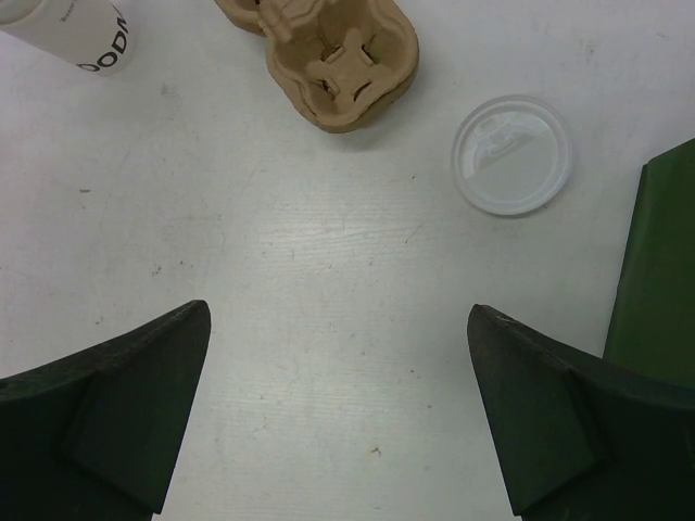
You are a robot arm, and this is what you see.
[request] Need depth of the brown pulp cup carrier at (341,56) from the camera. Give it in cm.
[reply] 36.4 cm.
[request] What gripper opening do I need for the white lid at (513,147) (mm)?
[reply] 93 mm.
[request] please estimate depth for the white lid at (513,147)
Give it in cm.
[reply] 34.8 cm.
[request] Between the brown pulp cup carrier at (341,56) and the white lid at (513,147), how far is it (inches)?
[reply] 6.4 in.
